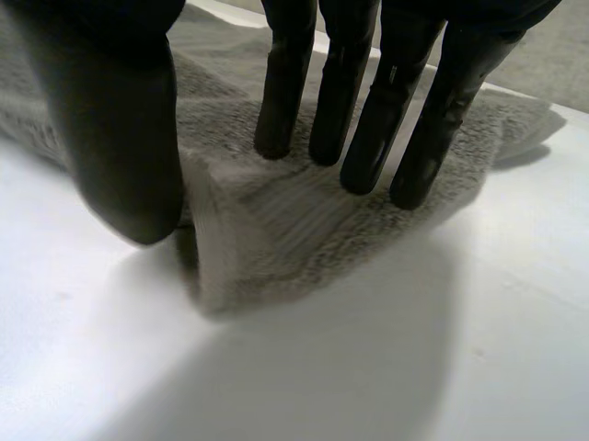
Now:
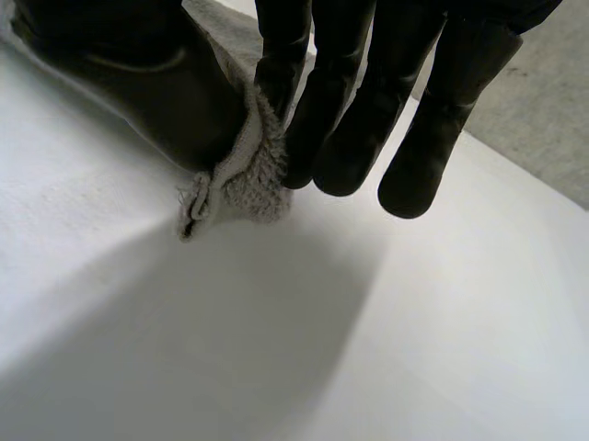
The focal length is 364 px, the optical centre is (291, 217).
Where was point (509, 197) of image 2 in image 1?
out of view
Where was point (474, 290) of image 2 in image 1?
out of view
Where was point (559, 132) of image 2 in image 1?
out of view
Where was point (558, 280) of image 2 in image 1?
out of view
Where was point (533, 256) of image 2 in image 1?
out of view
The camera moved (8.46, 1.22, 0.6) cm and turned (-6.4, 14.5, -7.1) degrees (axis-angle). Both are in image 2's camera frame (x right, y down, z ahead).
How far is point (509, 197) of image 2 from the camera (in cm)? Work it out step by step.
In image 1: out of view, so can't triangulate
Depth by eye ≈ 40.4 cm
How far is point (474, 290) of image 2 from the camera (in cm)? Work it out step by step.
In image 1: out of view, so can't triangulate
Depth by eye ≈ 22.6 cm
